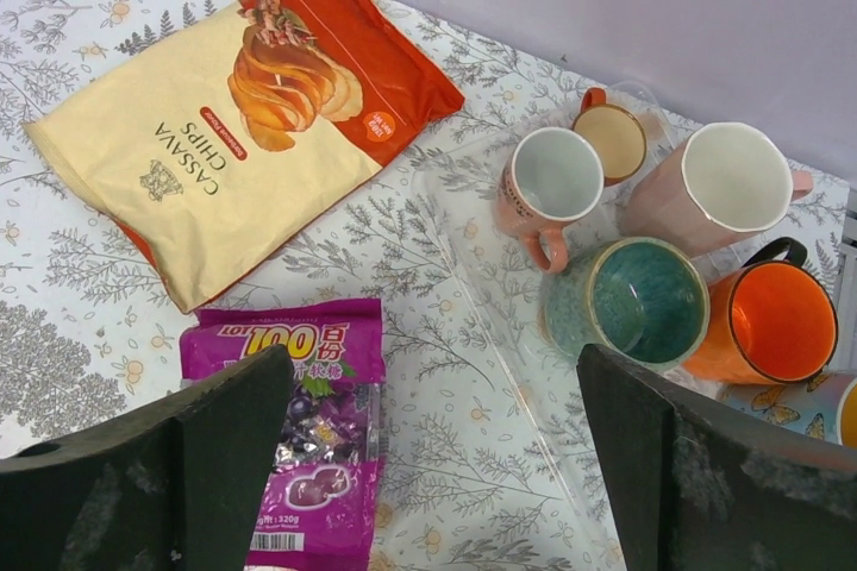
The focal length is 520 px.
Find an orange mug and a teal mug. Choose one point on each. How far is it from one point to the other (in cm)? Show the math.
Orange mug: pixel (608, 125), depth ≈ 41.3 cm
Teal mug: pixel (626, 300), depth ≈ 43.0 cm
Gap across the image ≈ 14.3 cm
Depth gap = 43.0 − 41.3 = 1.7 cm
Total distance = √(gap across the image² + depth gap²) = √(14.3² + 1.7²) = 14.4 cm
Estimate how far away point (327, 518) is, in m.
0.319
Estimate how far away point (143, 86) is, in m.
0.390
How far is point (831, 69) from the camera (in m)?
0.401
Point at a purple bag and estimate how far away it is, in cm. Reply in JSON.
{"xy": [318, 508], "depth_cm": 31.6}
